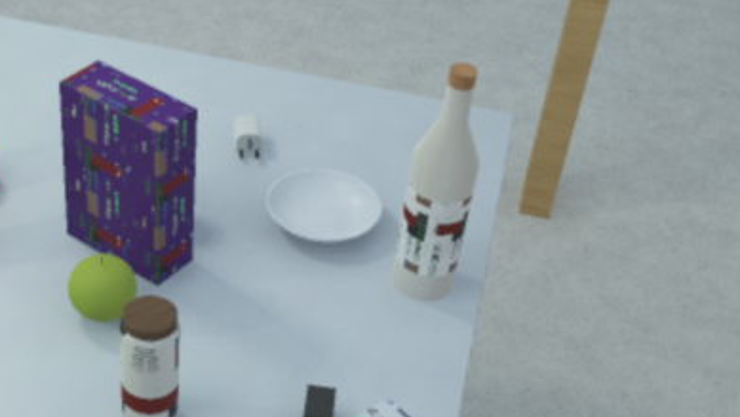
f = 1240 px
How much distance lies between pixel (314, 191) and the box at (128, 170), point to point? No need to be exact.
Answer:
1 foot
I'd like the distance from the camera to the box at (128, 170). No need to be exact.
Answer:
5 feet
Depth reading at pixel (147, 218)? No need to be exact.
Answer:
5 feet
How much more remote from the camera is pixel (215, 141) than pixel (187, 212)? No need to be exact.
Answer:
1 foot
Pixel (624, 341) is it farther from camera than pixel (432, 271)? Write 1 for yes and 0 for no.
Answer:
1
